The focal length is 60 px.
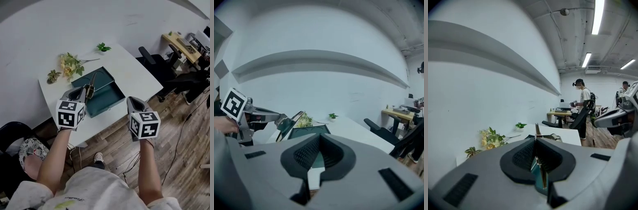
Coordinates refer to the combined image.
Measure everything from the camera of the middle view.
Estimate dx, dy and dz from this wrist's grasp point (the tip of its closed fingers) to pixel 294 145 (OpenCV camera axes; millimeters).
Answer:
(-30, -1, -39)

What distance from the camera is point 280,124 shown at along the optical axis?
7.50 inches

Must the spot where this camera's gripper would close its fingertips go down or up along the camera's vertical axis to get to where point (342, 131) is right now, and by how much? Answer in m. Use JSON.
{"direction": "down", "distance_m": 0.164}

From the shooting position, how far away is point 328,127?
1.796ft

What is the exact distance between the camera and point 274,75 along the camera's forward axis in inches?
22.60

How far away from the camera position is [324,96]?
68.7 cm

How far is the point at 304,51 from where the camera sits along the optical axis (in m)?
0.470

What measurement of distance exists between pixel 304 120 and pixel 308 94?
27.9 cm

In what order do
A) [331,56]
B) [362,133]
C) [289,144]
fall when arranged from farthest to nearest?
[331,56]
[362,133]
[289,144]

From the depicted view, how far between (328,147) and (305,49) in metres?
0.683

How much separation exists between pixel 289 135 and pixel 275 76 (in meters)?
0.633

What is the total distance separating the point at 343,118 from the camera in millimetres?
707

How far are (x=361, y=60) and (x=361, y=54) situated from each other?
7.7 centimetres

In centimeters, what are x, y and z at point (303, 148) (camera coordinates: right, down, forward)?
(-1.9, 5.4, 6.8)

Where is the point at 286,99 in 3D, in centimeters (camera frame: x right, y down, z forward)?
(-35.1, -5.5, 63.4)

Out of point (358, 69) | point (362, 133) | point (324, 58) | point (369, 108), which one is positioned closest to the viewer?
point (362, 133)

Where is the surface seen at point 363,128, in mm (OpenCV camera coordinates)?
(383, 208, 438)

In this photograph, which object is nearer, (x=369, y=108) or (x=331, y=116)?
(x=331, y=116)

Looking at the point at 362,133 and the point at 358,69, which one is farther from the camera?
the point at 358,69

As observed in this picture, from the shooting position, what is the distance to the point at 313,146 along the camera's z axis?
0.085 m

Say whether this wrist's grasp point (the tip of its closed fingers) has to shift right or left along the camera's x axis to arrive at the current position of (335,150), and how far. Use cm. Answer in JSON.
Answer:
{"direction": "right", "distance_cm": 2.3}

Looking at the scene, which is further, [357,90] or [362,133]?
[357,90]

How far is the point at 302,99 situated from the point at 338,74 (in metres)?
0.517

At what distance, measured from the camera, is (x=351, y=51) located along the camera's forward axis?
19.34 inches

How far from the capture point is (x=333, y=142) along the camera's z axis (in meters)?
0.074

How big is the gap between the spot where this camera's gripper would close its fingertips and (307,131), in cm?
31.3

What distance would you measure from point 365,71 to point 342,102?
626 millimetres
